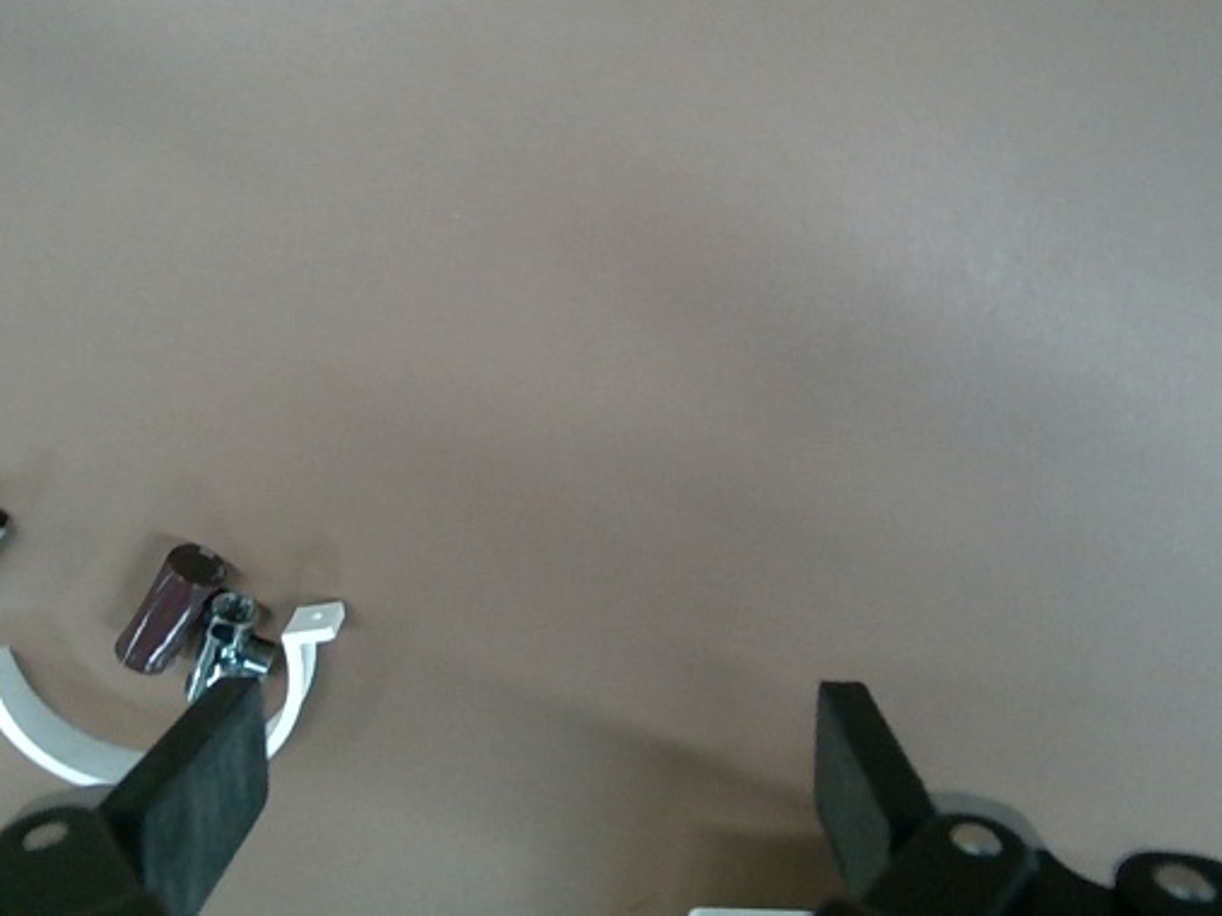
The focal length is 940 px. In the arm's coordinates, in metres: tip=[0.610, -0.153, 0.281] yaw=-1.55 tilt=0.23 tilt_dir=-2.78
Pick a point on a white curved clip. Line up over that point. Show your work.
White curved clip: at (68, 753)
Where the gripper would land: (526, 329)
Error right in the picture ≈ -0.248 m
Error up in the picture ≈ -0.216 m
Picture right, in the arm's axes = (cos(yaw), sin(yaw)) = (cos(-1.55), sin(-1.55)) = (0.021, -1.000)
Picture up, in the arm's axes = (-sin(yaw), cos(yaw)) = (1.000, 0.021)
Move = error right × picture right + error up × picture up = -0.248 × (0.021, -1.000) + (-0.216) × (1.000, 0.021) = (-0.221, 0.243) m
Target = tip + move = (0.610, -0.153) + (-0.221, 0.243) = (0.389, 0.090) m
Length of the move = √((-0.221)² + 0.243²) = 0.328 m
Already lined up (within 0.02 m)? 0.328 ≥ 0.02, so no
